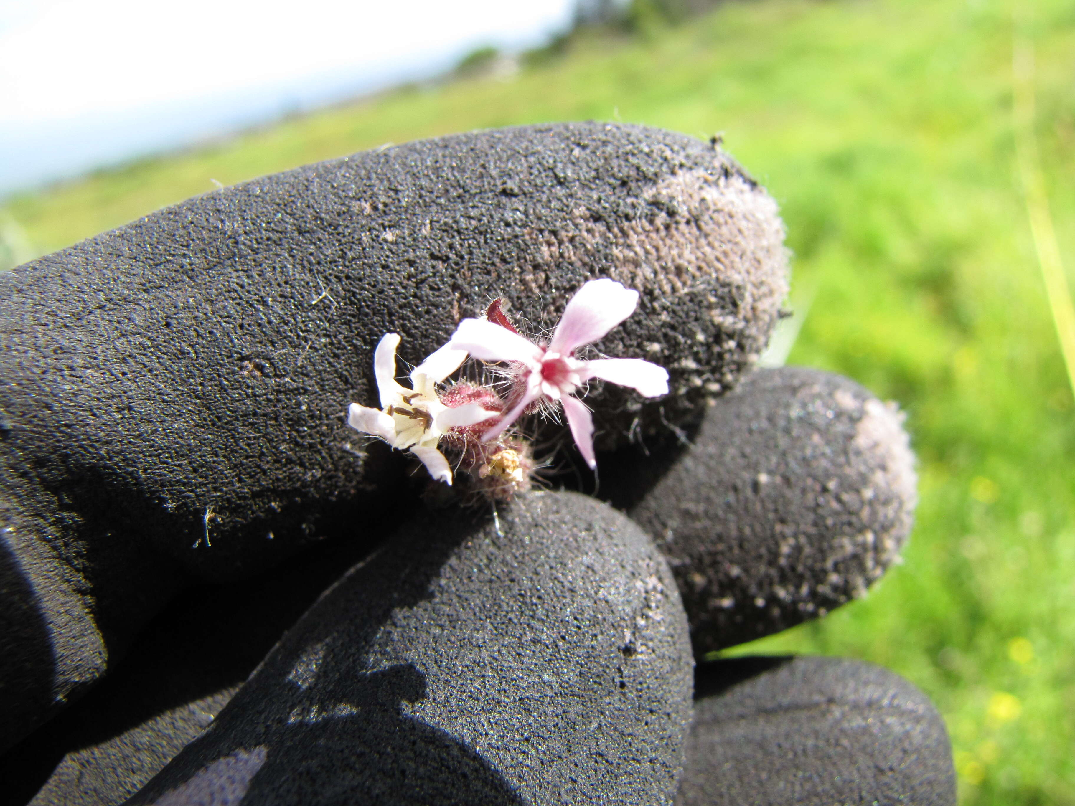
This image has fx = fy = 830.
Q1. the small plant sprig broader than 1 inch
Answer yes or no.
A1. No

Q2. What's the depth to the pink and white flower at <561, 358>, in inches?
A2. 2.0 inches

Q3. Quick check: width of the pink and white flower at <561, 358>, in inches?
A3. 0.5 inches

